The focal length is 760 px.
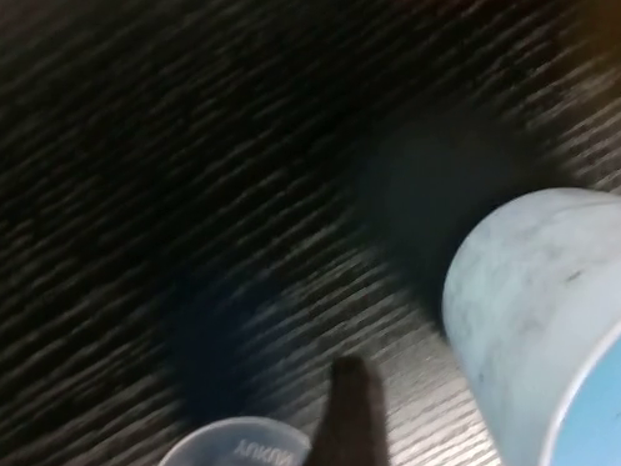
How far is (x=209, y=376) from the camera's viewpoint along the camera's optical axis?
0.210 metres

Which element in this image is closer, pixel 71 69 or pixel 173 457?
pixel 71 69

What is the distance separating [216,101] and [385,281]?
6.8 cm

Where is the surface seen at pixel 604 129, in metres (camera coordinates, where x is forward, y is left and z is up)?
(0.214, -0.081, 0.029)

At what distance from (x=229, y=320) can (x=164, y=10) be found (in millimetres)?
83

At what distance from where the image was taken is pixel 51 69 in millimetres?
189

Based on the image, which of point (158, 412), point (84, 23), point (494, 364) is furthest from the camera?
point (158, 412)

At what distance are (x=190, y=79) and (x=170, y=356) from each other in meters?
0.075

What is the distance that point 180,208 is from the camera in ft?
0.654

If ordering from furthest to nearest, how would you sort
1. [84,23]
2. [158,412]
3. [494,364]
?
[158,412] > [84,23] > [494,364]

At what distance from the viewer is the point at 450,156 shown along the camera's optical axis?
0.685 ft

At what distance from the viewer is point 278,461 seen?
0.204 meters

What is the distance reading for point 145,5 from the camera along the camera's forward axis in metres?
0.190

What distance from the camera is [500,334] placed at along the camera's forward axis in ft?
0.549

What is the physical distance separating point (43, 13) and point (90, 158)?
0.037 metres

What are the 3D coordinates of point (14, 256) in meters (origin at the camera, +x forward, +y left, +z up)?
(0.196, 0.076, -0.006)

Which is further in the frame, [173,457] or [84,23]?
[173,457]

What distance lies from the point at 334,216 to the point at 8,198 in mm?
85

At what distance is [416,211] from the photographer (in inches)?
8.28

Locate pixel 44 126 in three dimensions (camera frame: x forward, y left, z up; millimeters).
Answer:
(191, 67, 27)

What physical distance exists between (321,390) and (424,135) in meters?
0.077

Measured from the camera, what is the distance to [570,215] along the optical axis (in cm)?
17.9
